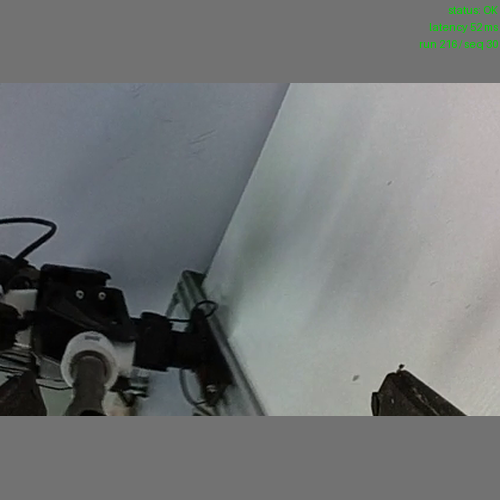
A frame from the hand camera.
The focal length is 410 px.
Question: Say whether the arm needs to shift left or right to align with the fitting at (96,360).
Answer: The fitting at (96,360)? left.

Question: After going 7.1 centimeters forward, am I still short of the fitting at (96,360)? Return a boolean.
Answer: true

